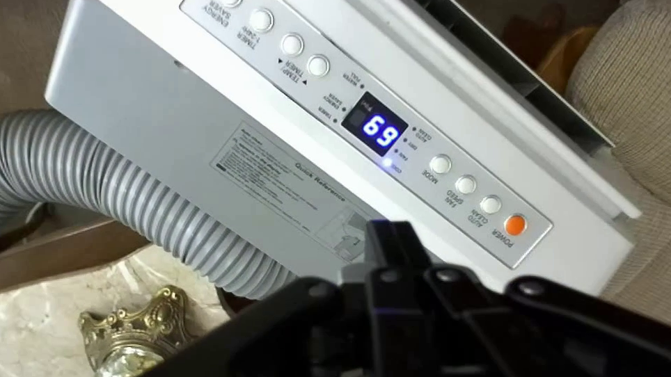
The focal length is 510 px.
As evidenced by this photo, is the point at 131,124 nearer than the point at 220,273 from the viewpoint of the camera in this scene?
Yes

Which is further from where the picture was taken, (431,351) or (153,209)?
(153,209)

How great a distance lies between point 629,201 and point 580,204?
0.04 meters

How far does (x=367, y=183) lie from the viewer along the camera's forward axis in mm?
373

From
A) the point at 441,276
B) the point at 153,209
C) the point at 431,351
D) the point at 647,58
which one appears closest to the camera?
the point at 431,351

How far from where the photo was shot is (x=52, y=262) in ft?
2.50

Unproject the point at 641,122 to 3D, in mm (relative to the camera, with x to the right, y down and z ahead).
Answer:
(416, -91, 731)

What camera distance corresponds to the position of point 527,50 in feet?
3.47

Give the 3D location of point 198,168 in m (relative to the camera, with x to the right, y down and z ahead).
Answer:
(-0.112, -0.016, 0.410)

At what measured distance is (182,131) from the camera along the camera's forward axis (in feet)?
1.28

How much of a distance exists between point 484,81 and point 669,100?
1.567ft

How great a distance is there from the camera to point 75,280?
724 mm

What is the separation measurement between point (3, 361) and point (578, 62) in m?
1.00

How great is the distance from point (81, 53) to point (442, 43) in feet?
0.86

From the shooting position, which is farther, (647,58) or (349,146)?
(647,58)

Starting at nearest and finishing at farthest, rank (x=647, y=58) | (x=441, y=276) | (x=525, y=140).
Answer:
(x=441, y=276) < (x=525, y=140) < (x=647, y=58)

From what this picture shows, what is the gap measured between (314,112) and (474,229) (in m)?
0.15

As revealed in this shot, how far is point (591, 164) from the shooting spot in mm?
411

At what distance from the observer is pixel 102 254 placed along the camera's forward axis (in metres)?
0.74

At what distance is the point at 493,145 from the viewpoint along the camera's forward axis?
1.239 ft

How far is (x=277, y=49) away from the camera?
13.29 inches

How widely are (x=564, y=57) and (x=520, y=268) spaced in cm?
49.7

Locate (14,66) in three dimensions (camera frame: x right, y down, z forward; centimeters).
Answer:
(-78.7, -30.0, 120.0)
